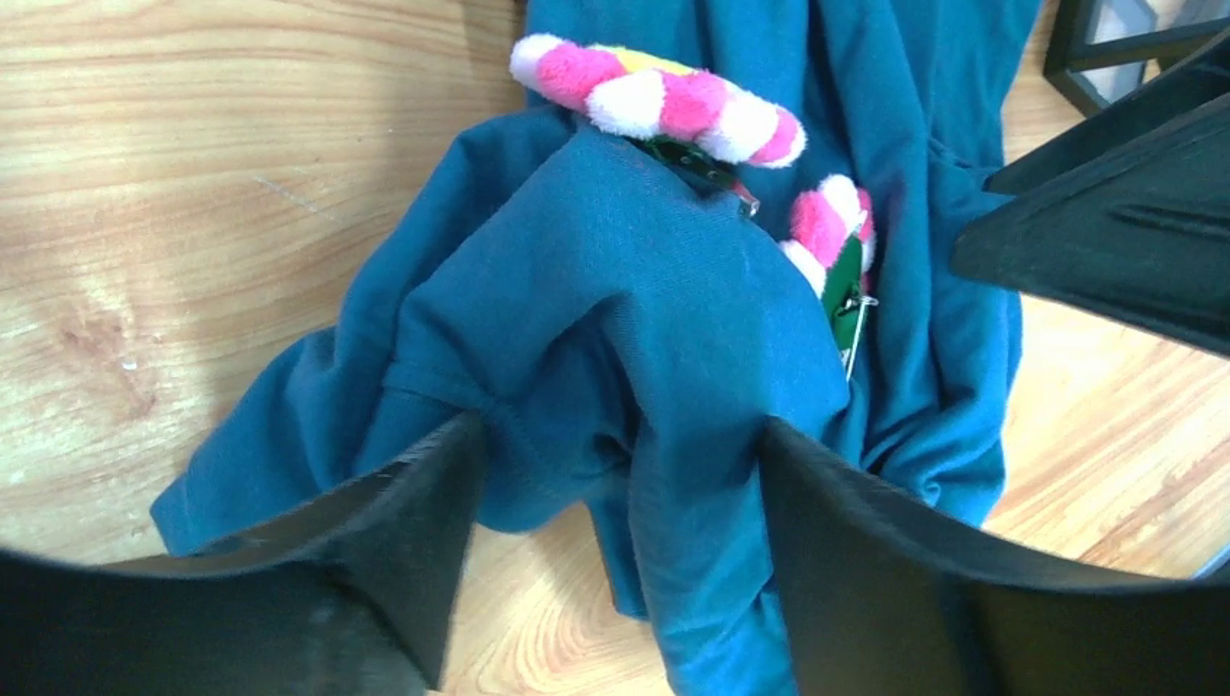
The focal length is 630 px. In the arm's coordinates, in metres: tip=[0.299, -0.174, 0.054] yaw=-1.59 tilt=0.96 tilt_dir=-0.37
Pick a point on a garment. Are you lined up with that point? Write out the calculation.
Garment: pixel (608, 332)
Where the gripper would land if lowered vertically: (620, 427)
Error right in the picture ≈ -0.016 m
Error up in the picture ≈ 0.022 m
Picture right, in the arm's axes = (cos(yaw), sin(yaw)) = (cos(-1.59), sin(-1.59)) = (-0.019, -1.000)
Picture up, in the arm's axes = (-sin(yaw), cos(yaw)) = (1.000, -0.019)
Move = error right * picture right + error up * picture up = -0.016 * (-0.019, -1.000) + 0.022 * (1.000, -0.019) = (0.022, 0.016) m
Target = tip + move = (0.299, -0.174) + (0.022, 0.016) = (0.321, -0.158) m
Distance to move = sqrt(0.022^2 + 0.016^2) = 0.027 m
Lined up (within 0.02 m)? 0.027 >= 0.02, so no
